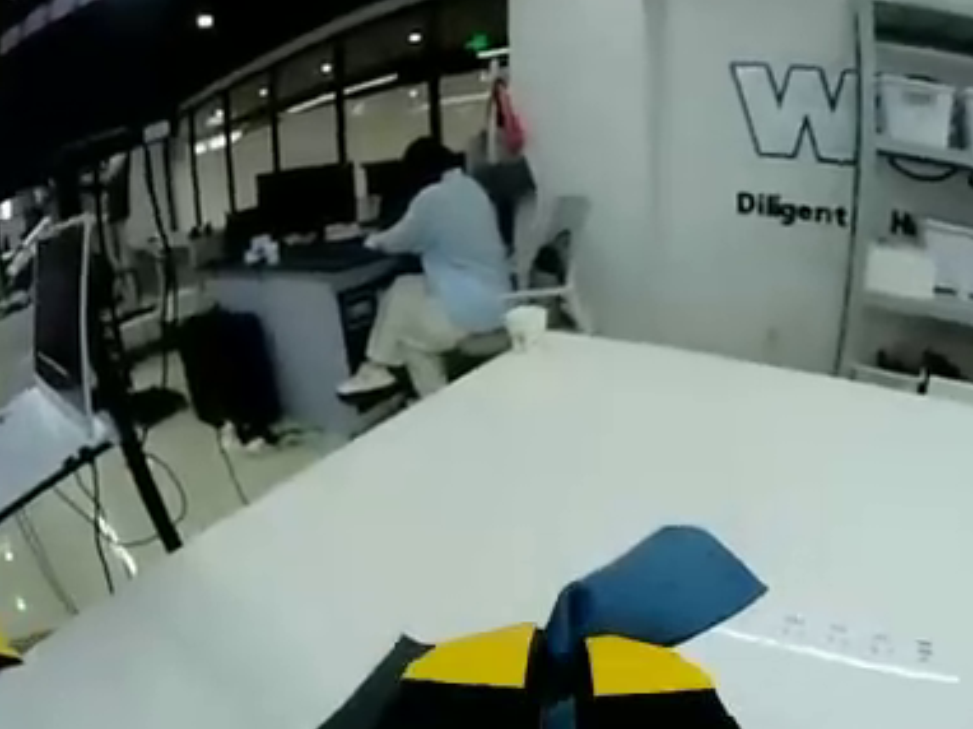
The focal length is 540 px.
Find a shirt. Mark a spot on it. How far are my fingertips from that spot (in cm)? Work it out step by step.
Where the fingertips would meet: at (592, 603), depth ≈ 12.8 cm
Shirt: at (447, 228), depth ≈ 199.6 cm
Ahead = object depth − fingertip depth = 199.6 − 12.8 = 186.8 cm
Right of the fingertips ≈ -39.7 cm
Down from the fingertips ≈ -65.0 cm
Total distance = √(ahead² + right² + down²) = √(186.8² + (-39.7)² + (-65.0)²) = 201.7 cm
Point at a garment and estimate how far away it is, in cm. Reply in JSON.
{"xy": [411, 332], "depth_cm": 212.6}
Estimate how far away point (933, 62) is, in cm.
159.8
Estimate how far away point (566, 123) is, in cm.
231.2
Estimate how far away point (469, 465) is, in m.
0.650
